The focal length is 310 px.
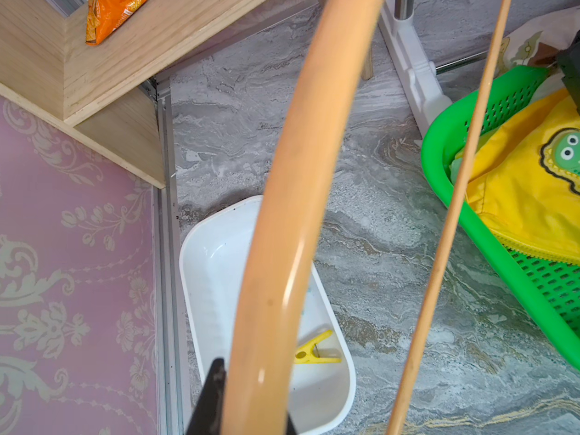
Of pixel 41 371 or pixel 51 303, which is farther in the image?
pixel 51 303

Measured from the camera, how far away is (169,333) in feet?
1.531

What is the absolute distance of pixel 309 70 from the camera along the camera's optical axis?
5.0cm

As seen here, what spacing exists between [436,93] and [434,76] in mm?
26

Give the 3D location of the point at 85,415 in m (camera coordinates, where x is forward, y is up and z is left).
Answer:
(0.343, -0.217, 0.241)

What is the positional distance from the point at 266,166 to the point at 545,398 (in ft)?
1.273

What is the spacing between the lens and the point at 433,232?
0.407 m

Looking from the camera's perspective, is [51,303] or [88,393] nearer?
[51,303]

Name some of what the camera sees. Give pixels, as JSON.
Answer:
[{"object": "bare wooden hanger", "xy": [303, 163]}]

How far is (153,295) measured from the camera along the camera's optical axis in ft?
1.676

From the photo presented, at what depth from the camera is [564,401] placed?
343mm

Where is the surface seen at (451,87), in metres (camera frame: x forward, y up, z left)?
(0.453, 0.168, -0.215)

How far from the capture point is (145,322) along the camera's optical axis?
482 millimetres

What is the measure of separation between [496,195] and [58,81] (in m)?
0.527

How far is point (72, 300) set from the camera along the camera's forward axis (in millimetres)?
355

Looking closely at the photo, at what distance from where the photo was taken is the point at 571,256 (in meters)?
0.314

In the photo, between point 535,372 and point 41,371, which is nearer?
point 41,371

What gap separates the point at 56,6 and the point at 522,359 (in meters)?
0.747
